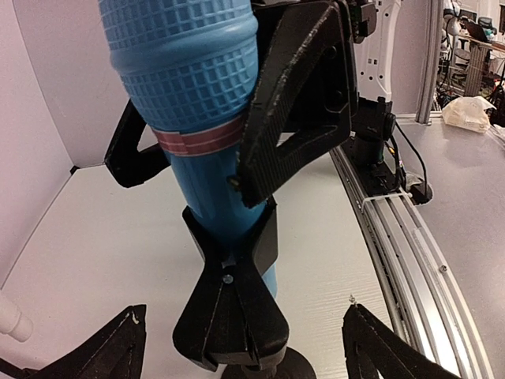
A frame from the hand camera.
### Determine whether the blue microphone at (189, 72) is within 4.8 centimeters of the end-effector fingertips.
(a) Yes
(b) No
b

### Determine whether the clip at (233, 292) is within 3 centimeters of the end-effector fingertips.
(a) Yes
(b) No
a

